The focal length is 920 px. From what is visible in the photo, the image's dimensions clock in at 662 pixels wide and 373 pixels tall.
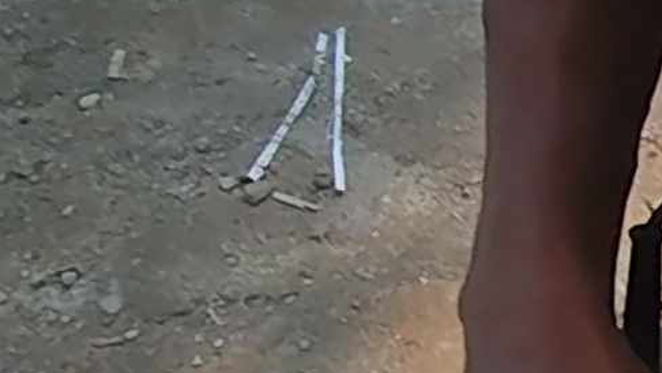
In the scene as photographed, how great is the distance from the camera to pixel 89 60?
2.804 feet

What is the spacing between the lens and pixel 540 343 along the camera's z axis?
0.26m

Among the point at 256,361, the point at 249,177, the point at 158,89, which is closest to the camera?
the point at 256,361

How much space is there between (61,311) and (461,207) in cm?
28.9

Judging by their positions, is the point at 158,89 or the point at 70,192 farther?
the point at 158,89

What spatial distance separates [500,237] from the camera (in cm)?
28.4

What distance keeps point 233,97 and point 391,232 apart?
0.21 metres

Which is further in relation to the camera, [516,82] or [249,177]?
[249,177]

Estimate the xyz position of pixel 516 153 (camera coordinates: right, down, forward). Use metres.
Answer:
(0.060, -0.011, 0.291)

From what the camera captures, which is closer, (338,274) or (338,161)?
(338,274)

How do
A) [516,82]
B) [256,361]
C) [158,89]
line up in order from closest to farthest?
[516,82] → [256,361] → [158,89]

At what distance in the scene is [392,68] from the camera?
0.80 m

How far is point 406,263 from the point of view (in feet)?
2.10

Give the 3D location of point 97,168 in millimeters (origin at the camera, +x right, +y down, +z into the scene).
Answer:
(-186, -15, 745)

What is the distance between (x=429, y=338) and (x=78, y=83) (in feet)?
1.38

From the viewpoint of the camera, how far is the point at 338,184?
0.70 meters

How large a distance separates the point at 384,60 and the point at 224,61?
0.482 ft

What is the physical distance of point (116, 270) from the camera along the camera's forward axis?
0.66 meters

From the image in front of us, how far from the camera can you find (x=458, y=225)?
65.9cm

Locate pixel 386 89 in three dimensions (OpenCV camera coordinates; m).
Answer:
(0.047, -0.083, 0.778)

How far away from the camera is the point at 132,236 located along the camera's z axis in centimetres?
68.6

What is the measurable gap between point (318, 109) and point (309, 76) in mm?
42

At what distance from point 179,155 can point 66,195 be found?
91 millimetres
